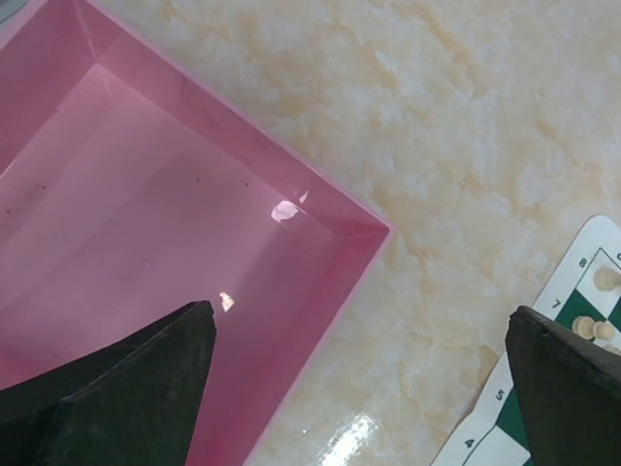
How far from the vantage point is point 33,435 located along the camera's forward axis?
0.235ft

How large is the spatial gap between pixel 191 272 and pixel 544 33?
288mm

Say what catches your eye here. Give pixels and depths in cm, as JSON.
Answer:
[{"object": "pink tray", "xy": [125, 201], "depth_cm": 27.1}]

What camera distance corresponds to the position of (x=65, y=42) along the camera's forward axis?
232 mm

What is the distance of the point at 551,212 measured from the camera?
34.0 centimetres

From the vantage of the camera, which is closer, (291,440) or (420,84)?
(291,440)

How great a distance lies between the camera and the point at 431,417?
308 mm

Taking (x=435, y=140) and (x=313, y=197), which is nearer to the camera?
(x=313, y=197)

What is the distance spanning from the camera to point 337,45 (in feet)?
1.02

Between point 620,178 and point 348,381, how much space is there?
0.25 meters

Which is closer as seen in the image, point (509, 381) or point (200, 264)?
point (200, 264)

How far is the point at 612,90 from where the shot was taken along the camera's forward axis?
36.1 centimetres

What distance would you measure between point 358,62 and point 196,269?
15.7 cm

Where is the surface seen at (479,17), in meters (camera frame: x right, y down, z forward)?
(0.113, -0.144, 0.336)

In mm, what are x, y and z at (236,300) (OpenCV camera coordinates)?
(-40, 37, 282)

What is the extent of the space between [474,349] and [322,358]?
0.10 meters

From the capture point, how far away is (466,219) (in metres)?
0.32

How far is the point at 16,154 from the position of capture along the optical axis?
25.9 cm
